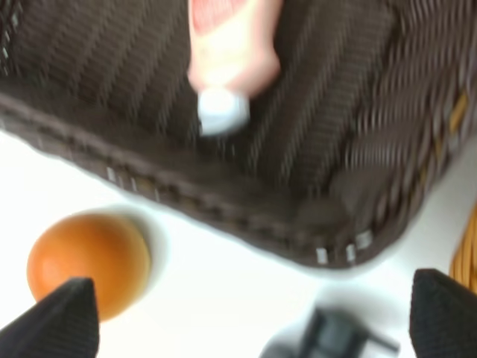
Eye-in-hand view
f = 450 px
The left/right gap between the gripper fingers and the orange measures 3.0 in left.
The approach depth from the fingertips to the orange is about 4.3 in.
